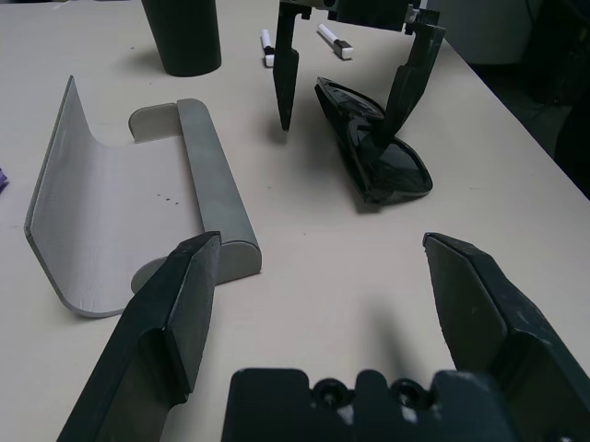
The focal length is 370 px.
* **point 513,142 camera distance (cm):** 24.7
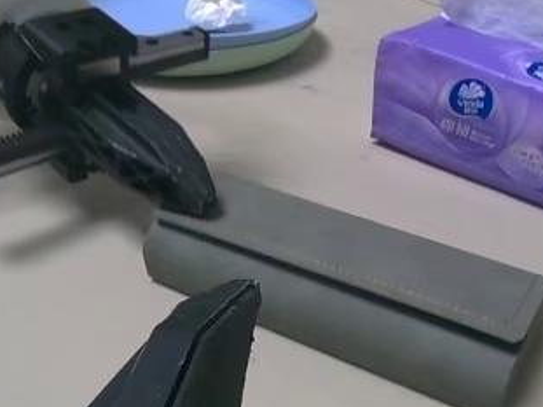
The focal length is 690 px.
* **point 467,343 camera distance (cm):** 21.8
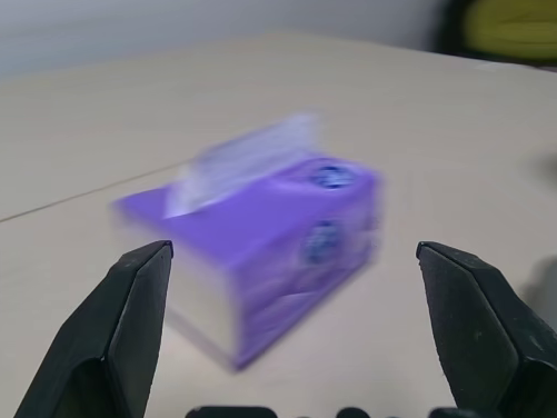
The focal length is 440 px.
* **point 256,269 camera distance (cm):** 19.0
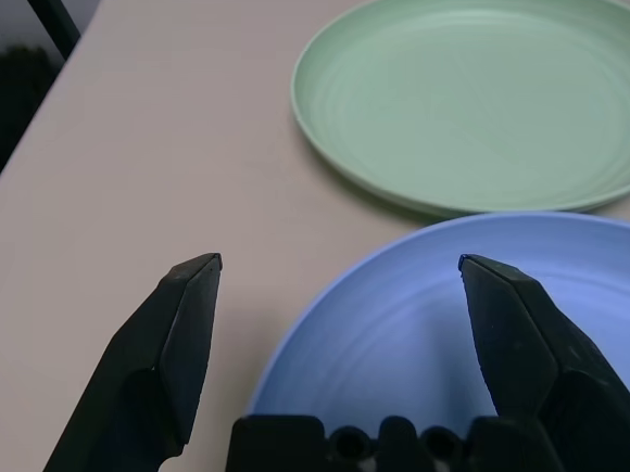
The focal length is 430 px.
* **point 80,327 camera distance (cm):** 18.9
